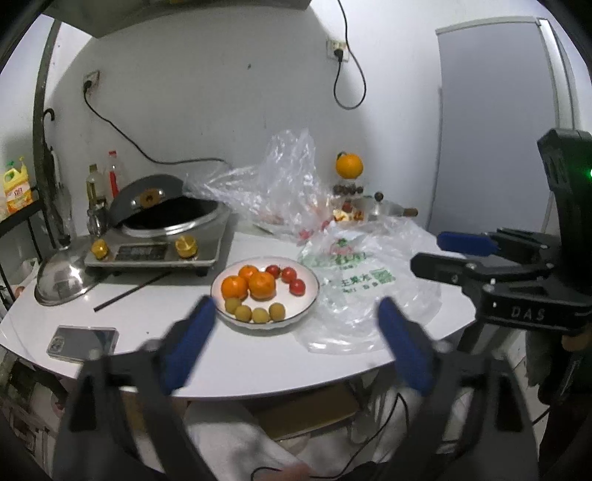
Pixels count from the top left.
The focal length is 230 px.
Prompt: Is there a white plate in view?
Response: yes

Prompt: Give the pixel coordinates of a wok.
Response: (175, 214)

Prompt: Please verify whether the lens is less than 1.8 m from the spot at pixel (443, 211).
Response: yes

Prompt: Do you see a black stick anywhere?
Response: yes

